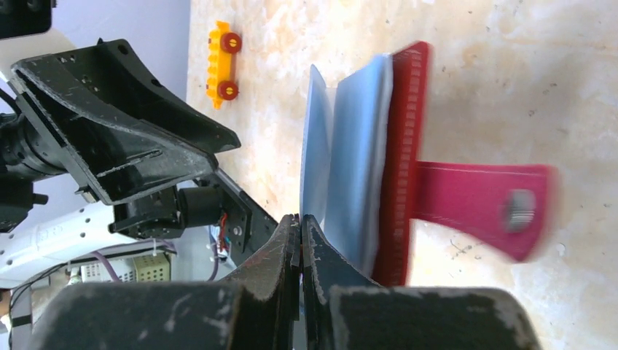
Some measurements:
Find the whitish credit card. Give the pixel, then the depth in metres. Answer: This photo doesn't show any whitish credit card.
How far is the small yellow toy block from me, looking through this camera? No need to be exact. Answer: It's 0.44 m away.
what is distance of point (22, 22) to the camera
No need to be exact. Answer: Depth: 0.20 m.
